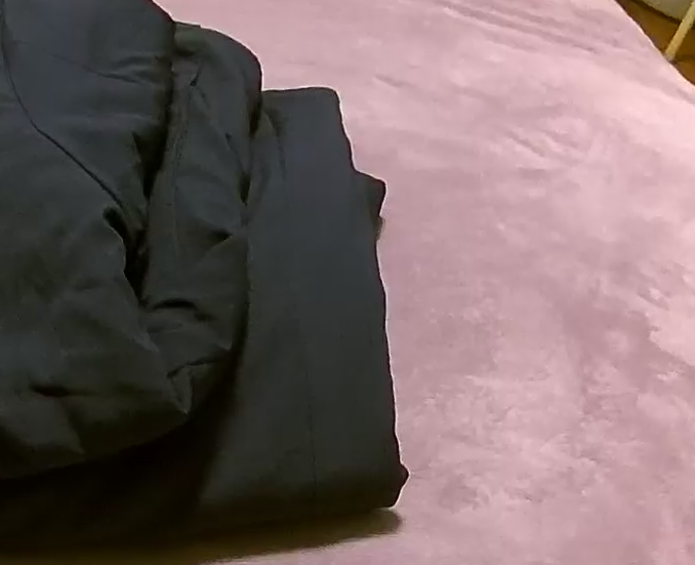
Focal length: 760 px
<question>Please tell me the depth of the jacket located at (x=48, y=277) as seen from the camera. Report lengths in cm.</question>
<answer>25.5 cm</answer>
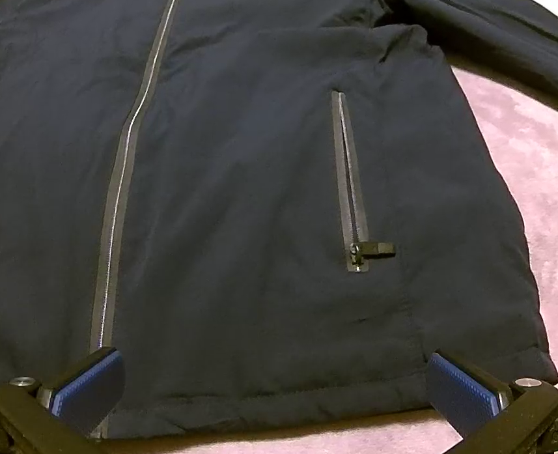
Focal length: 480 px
<question>Please tell me the depth of the point at (x=345, y=16) as seen from the camera. Report lengths in cm.</question>
<answer>47.3 cm</answer>
